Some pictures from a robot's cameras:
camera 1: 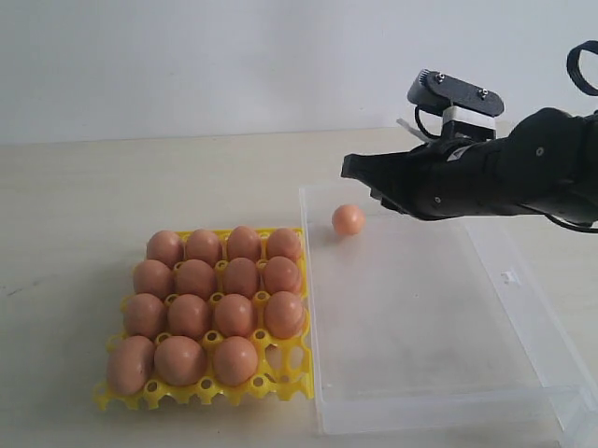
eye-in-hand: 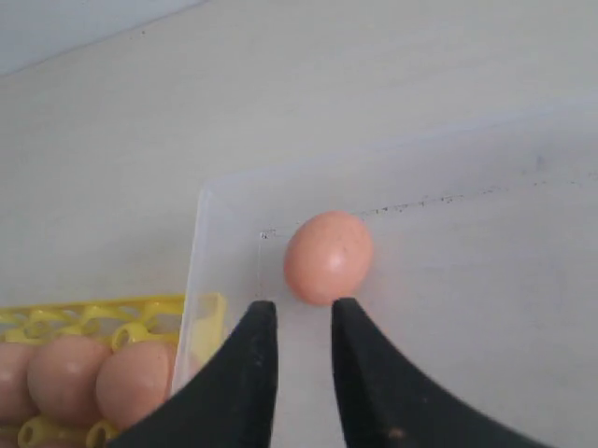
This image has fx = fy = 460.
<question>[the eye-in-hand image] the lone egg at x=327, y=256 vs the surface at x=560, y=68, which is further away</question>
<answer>The surface at x=560, y=68.</answer>
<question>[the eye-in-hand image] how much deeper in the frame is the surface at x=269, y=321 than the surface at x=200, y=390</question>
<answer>About 0.026 m.</answer>
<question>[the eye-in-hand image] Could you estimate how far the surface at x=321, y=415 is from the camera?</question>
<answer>About 0.237 m.</answer>
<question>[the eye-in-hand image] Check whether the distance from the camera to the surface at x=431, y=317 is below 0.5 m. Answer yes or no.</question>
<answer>Yes.</answer>
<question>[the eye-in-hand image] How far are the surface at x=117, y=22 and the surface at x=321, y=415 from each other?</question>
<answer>About 0.416 m.</answer>
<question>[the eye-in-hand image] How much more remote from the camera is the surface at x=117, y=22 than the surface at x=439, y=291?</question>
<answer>About 0.223 m.</answer>
